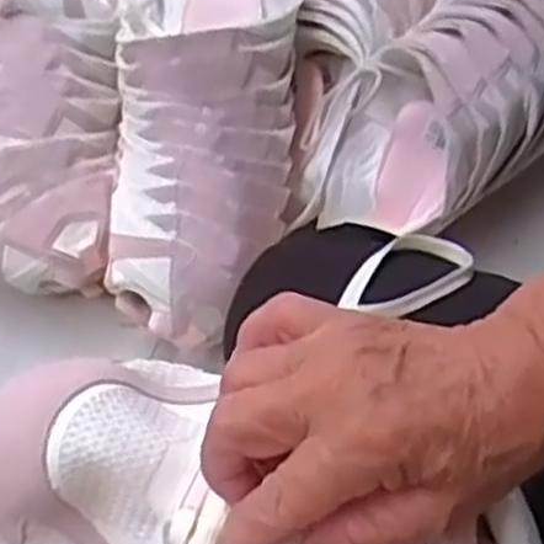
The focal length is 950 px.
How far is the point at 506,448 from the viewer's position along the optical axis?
0.30m

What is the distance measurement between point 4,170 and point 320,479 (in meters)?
0.67

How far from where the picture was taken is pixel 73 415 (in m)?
0.36

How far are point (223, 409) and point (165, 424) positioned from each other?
0.06 metres

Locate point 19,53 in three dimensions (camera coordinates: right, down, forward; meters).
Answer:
(-0.235, -0.203, 0.936)

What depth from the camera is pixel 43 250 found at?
2.907 ft

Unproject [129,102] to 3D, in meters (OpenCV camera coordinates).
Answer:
(-0.130, -0.156, 0.911)

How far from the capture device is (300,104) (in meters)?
0.97

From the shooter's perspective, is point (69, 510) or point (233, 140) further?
point (233, 140)

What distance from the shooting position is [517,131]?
0.84 metres

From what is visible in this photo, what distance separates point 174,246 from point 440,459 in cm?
55.9

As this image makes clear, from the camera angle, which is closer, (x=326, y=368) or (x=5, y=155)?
(x=326, y=368)

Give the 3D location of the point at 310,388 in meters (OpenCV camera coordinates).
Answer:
(0.013, 0.038, 0.310)

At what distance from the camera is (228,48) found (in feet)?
2.89

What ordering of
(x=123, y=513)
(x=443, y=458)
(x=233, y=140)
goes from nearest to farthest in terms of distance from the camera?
(x=443, y=458), (x=123, y=513), (x=233, y=140)

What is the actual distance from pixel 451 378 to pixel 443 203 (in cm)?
56.2

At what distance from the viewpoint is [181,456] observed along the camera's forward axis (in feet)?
1.17

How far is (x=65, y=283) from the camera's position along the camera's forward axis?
90.7 centimetres

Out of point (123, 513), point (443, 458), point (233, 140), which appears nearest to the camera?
point (443, 458)

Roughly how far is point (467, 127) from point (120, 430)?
55.5 cm

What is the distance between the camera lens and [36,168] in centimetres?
90.4

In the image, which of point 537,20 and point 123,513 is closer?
point 123,513

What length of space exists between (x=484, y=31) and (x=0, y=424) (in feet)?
2.14
